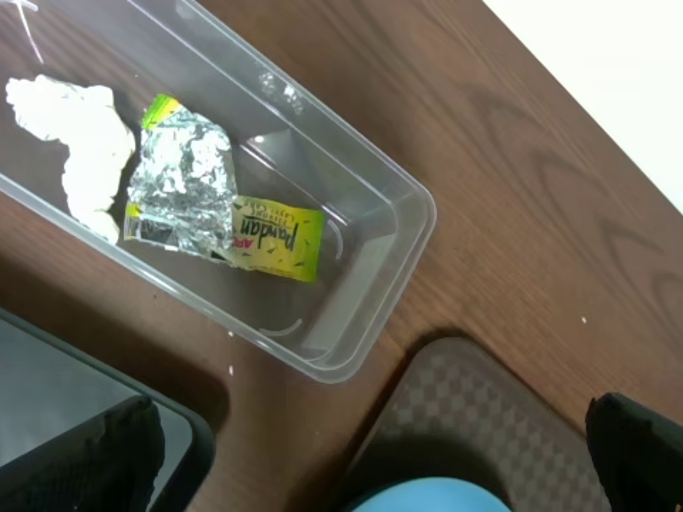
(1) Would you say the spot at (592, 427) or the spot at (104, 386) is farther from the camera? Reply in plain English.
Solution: The spot at (104, 386) lies farther out.
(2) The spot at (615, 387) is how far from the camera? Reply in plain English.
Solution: Around 45.0 centimetres.
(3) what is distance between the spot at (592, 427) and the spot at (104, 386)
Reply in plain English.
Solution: That's roughly 28.5 centimetres.
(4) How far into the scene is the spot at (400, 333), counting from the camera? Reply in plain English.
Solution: I'd say 37.3 centimetres.
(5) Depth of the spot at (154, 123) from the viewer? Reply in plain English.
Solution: Approximately 28.8 centimetres.
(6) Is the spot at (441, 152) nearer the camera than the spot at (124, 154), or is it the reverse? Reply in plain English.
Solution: The spot at (124, 154) is in front.
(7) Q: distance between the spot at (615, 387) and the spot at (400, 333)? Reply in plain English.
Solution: roughly 25.4 centimetres
